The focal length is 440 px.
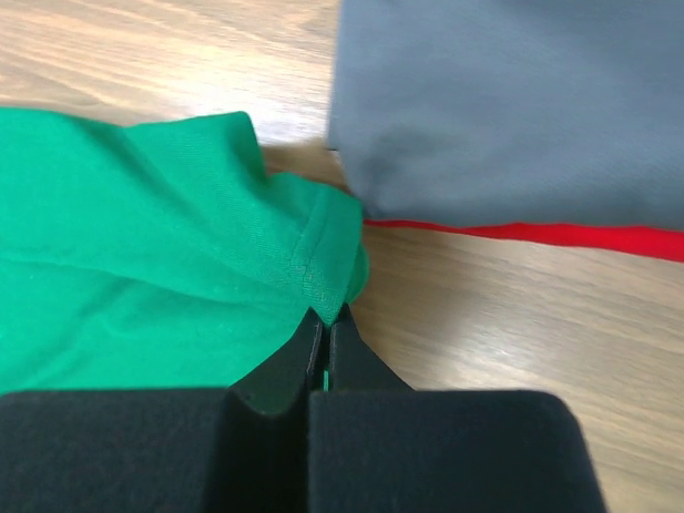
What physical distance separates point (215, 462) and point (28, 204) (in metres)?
0.31

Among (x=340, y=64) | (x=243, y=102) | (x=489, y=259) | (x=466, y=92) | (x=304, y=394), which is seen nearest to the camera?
(x=304, y=394)

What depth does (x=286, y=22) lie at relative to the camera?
0.22 meters

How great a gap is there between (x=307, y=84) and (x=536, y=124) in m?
0.12

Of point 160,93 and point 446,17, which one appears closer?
point 446,17

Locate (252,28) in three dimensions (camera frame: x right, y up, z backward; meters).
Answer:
(-0.048, 0.121, -0.230)

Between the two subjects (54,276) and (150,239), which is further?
(54,276)

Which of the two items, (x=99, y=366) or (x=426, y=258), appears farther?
(x=99, y=366)

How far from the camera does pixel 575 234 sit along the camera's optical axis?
17.6 centimetres

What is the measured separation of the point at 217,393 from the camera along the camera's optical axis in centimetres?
3.6

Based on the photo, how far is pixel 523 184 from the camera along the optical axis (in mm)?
151

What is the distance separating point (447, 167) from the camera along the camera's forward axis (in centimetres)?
16.5

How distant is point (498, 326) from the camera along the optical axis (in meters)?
0.22

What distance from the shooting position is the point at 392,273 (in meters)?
0.23

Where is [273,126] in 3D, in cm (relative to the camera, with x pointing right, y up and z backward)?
(-3.7, 7.0, -23.6)

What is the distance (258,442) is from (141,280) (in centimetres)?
23.4

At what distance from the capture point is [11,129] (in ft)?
0.89

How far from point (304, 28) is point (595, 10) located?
137 millimetres

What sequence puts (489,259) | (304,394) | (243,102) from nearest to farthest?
(304,394) < (489,259) < (243,102)

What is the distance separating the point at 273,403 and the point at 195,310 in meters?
0.19

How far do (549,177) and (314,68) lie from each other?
5.34 inches

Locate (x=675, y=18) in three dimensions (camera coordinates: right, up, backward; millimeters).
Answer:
(102, 73, -130)

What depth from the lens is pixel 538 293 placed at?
8.40 inches
